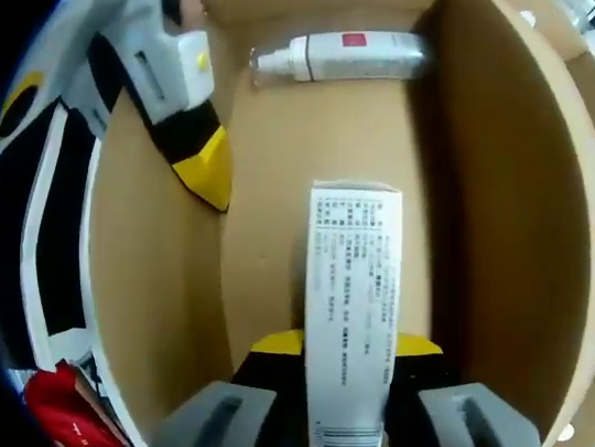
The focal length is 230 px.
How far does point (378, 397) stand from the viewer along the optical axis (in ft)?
0.190

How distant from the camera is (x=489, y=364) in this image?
7.0cm

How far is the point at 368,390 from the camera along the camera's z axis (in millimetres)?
59

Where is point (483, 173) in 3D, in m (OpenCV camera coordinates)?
(0.092, -0.027, 0.088)

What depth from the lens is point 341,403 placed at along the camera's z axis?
0.197 feet

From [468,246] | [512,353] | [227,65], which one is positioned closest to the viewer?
[512,353]

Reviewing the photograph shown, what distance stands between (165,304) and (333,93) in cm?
16.2

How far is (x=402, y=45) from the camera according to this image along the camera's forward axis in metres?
0.110

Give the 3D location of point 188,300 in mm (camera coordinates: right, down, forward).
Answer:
(-59, 40, 109)

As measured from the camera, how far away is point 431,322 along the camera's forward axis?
11.3 cm

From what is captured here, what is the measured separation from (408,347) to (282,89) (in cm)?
17.5

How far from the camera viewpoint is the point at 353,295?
2.56 inches

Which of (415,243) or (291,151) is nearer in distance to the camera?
(415,243)

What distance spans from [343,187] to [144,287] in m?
0.090

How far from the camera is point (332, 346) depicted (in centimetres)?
6.4

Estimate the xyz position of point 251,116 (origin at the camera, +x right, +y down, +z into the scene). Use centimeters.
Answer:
(-3.5, -7.6, 15.2)

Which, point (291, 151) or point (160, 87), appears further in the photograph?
point (291, 151)

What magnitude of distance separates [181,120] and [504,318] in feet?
0.565

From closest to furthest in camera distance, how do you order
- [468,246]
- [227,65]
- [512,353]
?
[512,353] → [468,246] → [227,65]

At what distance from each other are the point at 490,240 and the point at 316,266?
88 mm

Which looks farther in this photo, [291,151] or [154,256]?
[291,151]

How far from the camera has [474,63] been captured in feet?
0.243

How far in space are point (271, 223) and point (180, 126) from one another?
0.249ft
